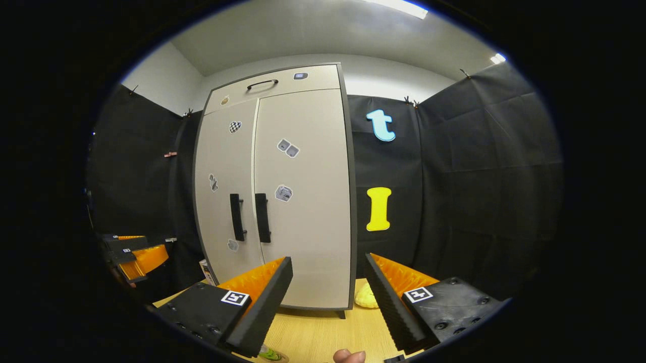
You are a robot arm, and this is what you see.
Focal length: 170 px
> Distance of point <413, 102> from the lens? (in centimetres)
106.7 cm
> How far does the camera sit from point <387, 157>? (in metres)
1.030 m
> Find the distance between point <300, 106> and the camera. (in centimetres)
40.8 cm
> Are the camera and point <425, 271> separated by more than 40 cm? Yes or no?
yes
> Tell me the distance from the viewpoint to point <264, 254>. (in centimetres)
40.1 cm
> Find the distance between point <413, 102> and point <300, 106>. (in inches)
47.2 in
